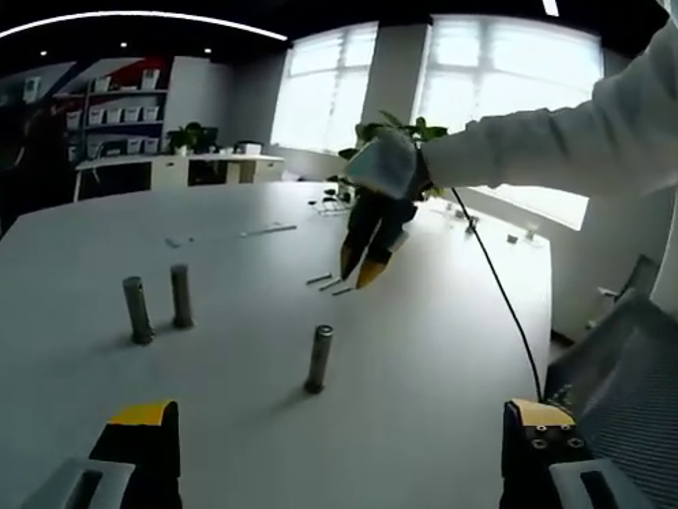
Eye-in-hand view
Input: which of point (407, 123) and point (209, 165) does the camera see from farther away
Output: point (209, 165)
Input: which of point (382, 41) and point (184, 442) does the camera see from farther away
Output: point (382, 41)
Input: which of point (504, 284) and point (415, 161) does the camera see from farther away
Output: point (504, 284)
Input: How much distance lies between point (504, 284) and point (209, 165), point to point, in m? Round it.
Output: 3.87 m
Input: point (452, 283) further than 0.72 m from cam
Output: no
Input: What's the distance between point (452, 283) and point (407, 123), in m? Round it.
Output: 2.52 m
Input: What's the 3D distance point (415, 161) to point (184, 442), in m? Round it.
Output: 0.34 m
